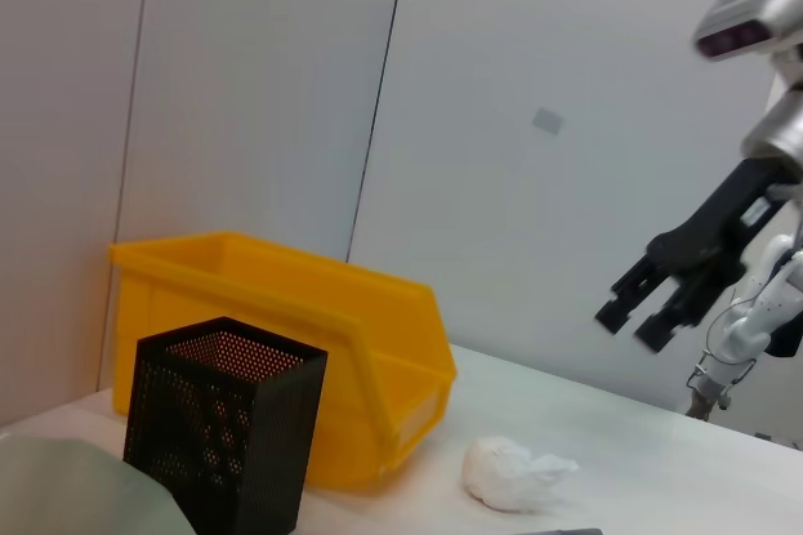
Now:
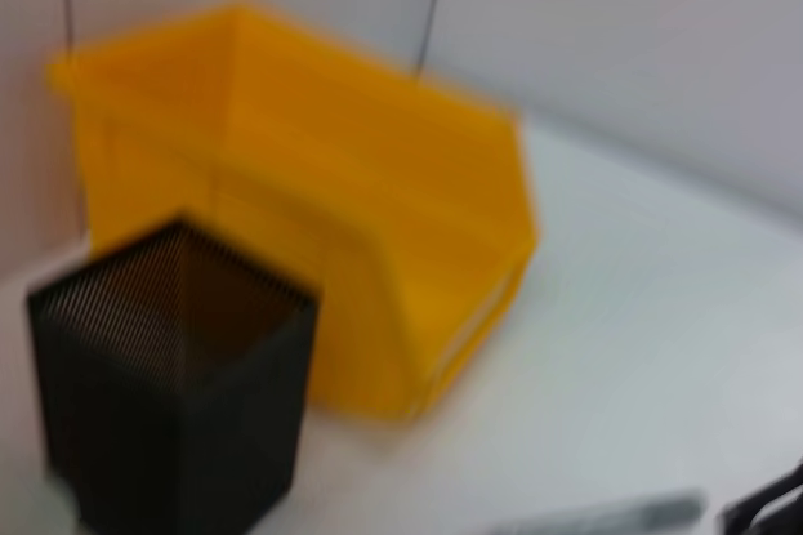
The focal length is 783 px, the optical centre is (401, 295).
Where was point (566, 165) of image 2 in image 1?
[472, 341]
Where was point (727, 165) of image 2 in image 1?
[594, 330]
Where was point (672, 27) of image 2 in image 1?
[539, 232]
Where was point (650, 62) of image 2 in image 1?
[527, 257]
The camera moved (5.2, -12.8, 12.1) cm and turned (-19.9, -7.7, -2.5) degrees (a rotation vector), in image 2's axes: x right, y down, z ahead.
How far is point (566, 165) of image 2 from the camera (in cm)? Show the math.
In image 1: (472, 341)
Lens distortion: small
Corrected for the turn = (472, 341) rotated by (19.9, 7.7, 2.5) degrees = (590, 66)
Parallax in y = 66 − 165 = -99 px
Pixels from centre = 66 − 295 = -229 px
Depth = (focal length × move down − pixels from centre × move ahead) ÷ parallax = (783 × (-12.8) − (-229) × 12.1) ÷ (-99) = (-10022.4 − (-2770.9)) ÷ (-99) = -7251.5 ÷ (-99) = 73.2 cm
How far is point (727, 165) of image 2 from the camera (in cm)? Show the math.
In image 1: (594, 330)
Lens distortion: small
Corrected for the turn = (594, 330) rotated by (19.9, 7.7, 2.5) degrees = (727, 57)
Parallax in y = 57 − 165 = -108 px
Pixels from centre = 57 − 295 = -238 px
Depth = (focal length × move down − pixels from centre × move ahead) ÷ parallax = (783 × (-12.8) − (-238) × 12.1) ÷ (-108) = (-10022.4 − (-2879.8)) ÷ (-108) = -7142.6 ÷ (-108) = 66.1 cm
